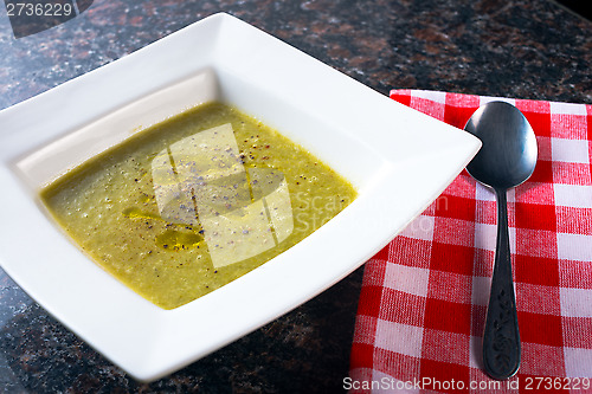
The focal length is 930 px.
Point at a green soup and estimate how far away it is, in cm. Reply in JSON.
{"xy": [194, 202], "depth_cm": 55.6}
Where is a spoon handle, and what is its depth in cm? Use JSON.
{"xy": [502, 305], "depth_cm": 51.2}
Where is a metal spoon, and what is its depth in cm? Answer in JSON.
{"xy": [502, 175], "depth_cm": 58.5}
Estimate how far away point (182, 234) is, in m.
0.54
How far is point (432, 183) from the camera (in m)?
0.52
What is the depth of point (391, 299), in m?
0.53
